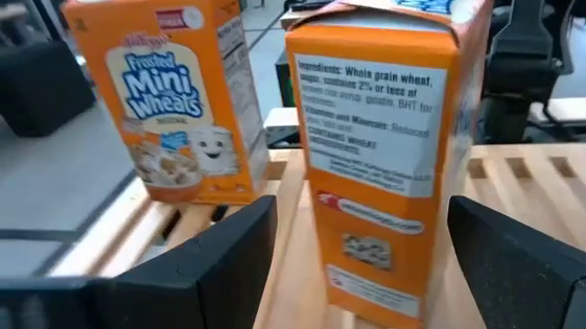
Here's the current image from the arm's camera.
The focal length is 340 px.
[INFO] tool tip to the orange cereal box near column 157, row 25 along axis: 69 mm
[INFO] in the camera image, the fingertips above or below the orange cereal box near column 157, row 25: below
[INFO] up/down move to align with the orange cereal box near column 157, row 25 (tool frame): 58 mm up
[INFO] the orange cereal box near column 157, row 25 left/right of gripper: left
